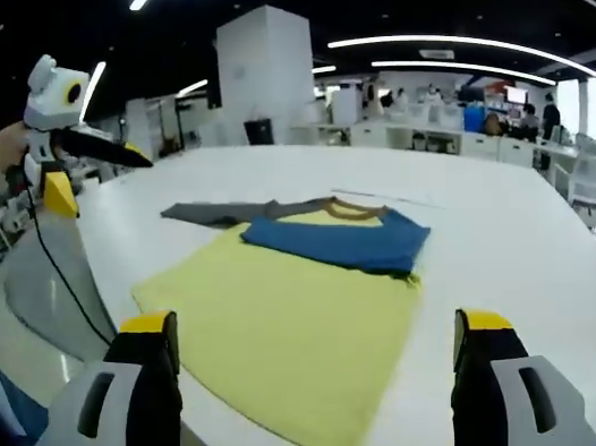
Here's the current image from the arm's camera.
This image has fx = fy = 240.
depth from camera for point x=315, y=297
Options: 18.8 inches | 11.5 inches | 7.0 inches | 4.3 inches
11.5 inches
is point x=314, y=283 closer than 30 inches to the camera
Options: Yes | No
Yes
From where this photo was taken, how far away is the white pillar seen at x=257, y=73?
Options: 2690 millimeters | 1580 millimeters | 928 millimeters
2690 millimeters
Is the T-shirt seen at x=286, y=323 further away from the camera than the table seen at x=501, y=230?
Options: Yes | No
No
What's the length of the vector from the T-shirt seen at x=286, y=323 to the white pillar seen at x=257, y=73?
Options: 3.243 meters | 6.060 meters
3.243 meters
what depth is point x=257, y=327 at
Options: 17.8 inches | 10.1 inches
10.1 inches
